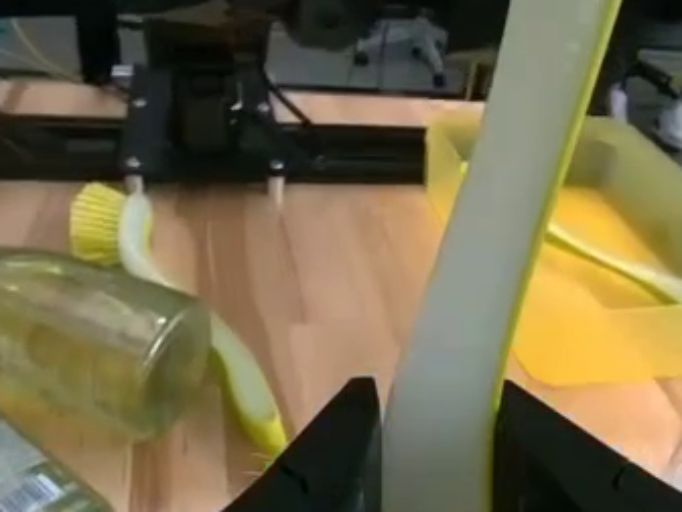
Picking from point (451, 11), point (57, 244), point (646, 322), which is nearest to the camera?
point (451, 11)

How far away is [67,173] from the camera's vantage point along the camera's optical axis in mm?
513

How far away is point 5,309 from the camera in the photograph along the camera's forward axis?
0.318 meters

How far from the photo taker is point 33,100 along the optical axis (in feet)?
2.019

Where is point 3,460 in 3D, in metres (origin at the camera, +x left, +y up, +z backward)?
(0.120, -0.072, -0.235)

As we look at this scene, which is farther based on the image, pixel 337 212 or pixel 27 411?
pixel 337 212

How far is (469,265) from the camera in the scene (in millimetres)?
87

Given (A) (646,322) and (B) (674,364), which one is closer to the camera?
(A) (646,322)

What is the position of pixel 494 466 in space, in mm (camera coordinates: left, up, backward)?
(-21, -29, -88)

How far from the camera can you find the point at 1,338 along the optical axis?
31.4 centimetres

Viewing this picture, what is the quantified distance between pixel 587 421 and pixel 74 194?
392 millimetres

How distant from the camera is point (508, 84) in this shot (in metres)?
0.083

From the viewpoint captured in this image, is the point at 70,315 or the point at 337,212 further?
the point at 337,212

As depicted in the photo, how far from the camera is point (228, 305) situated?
0.420m

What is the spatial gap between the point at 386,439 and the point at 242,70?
0.475 metres

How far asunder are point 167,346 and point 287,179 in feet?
0.882

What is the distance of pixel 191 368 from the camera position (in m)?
0.334

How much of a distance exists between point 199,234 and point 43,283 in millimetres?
163

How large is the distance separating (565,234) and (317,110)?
0.295 metres

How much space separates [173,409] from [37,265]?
98 millimetres

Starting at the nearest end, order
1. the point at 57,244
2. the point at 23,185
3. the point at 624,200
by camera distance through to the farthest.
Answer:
1. the point at 57,244
2. the point at 23,185
3. the point at 624,200

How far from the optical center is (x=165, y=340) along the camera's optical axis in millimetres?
304

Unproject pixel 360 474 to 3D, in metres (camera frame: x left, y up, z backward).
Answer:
(-0.002, -0.024, -0.071)
